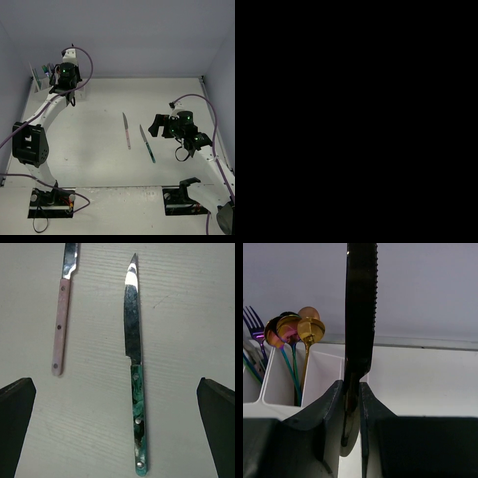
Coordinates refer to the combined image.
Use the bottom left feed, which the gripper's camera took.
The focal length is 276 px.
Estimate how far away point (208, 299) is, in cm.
27.0
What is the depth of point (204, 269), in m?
0.273
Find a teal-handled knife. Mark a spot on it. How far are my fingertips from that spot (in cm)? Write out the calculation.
Where the fingertips would meet: pixel (114, 384), depth ≈ 14.9 cm
Teal-handled knife: pixel (136, 409), depth ≈ 28.5 cm
Forward = object depth - fingertip depth = 28.5 - 14.9 = 13.6 cm
Right of the fingertips ≈ 2.3 cm
Down from the fingertips ≈ 4.6 cm
Straight-line distance = √(forward² + right² + down²) = √(13.6² + 2.3² + 4.6²) = 14.5 cm
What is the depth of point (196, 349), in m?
0.272
